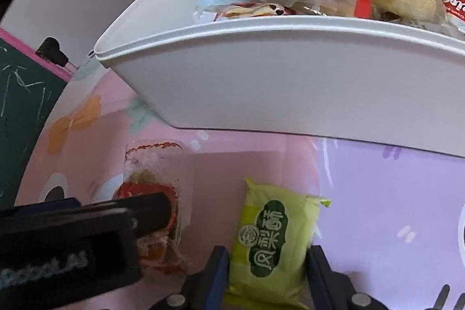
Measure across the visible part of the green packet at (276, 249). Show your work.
Physical span: about 3.5 cm
Endpoints: (234, 241), (305, 255)
Span in pixels = sqrt((305 - 234)^2 + (255 - 241)^2) = 72 px
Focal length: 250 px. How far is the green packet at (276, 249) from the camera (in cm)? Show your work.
Depth = focal length * physical span / span in pixels = 250 * 3.5 / 72 = 12.2 cm
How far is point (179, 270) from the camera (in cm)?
13.0
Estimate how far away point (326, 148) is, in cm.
15.0
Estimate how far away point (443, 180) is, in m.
0.13
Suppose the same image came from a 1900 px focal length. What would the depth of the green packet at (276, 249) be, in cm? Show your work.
Depth = focal length * physical span / span in pixels = 1900 * 3.5 / 72 = 92.4 cm
